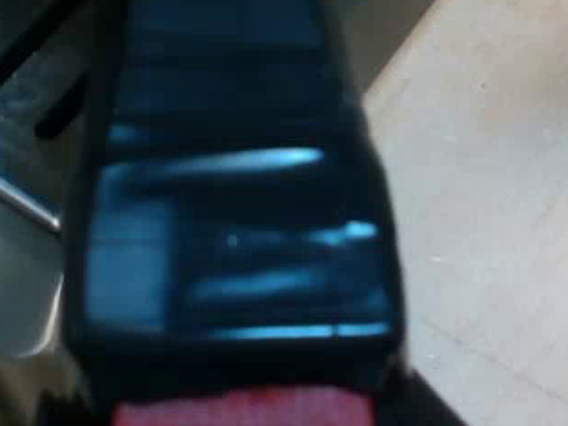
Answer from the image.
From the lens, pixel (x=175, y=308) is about 82 millimeters away.
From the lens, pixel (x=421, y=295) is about 243 millimeters away.
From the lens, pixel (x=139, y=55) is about 92 millimeters away.
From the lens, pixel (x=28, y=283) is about 185 millimeters away.
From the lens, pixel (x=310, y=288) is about 84 millimeters away.
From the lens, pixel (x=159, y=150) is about 88 millimeters away.
